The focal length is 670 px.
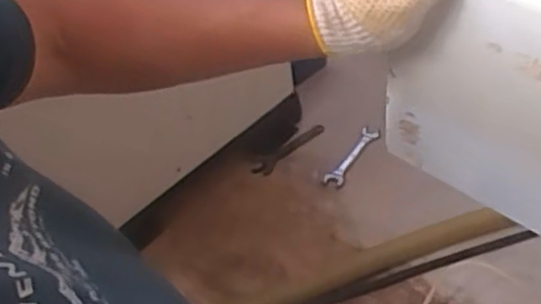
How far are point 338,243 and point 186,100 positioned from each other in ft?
1.828

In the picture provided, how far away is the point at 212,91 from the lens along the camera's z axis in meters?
1.550

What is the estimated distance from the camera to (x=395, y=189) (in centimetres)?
180.8

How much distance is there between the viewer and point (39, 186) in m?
0.379

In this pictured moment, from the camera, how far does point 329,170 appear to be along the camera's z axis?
1880 millimetres

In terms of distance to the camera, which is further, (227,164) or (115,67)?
(227,164)

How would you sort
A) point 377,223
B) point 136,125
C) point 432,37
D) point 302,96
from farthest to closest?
1. point 302,96
2. point 377,223
3. point 136,125
4. point 432,37

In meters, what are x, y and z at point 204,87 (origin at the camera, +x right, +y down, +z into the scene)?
(-0.152, -0.148, 1.543)

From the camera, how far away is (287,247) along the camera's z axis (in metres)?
1.756

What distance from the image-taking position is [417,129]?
0.605 meters

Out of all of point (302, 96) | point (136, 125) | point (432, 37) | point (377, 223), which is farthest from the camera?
point (302, 96)

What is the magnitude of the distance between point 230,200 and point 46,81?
1351 millimetres

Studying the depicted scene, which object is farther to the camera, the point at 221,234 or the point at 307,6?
the point at 221,234

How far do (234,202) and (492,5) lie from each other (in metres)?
1.433

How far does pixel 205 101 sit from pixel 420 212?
2.115 ft

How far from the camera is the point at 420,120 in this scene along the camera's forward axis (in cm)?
59.3

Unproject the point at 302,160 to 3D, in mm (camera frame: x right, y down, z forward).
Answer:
(90, 25, 1899)

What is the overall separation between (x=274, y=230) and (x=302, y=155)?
24.6 centimetres

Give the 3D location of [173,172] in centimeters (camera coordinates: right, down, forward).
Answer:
(-22.8, 4.8, 157.3)

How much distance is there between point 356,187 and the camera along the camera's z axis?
184.2cm

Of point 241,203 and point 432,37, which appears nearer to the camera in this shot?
point 432,37

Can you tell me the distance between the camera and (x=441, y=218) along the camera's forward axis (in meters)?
1.723

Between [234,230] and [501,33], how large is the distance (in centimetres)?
138.2
